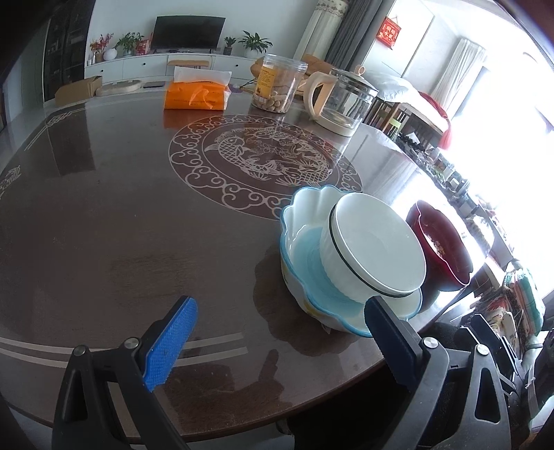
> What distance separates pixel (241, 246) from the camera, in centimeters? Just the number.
22.2
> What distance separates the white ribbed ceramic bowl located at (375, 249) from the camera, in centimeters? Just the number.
20.6
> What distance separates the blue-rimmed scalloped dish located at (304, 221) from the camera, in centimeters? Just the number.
24.2
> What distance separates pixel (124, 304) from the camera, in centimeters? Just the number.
14.4
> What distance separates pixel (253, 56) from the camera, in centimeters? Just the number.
198.0
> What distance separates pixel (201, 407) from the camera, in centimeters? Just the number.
11.8
